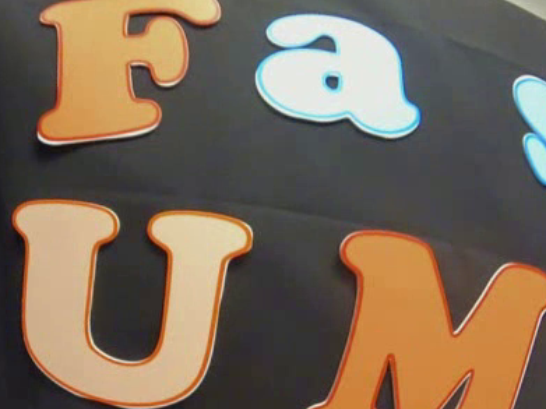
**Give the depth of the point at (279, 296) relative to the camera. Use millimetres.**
558 millimetres

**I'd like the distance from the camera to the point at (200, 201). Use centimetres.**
58.2 centimetres

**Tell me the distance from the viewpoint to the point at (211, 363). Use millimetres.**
538 millimetres

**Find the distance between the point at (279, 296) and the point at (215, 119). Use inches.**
11.0 inches

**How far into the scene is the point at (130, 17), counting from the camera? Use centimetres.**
65.6 centimetres

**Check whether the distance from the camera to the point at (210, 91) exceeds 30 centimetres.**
Yes

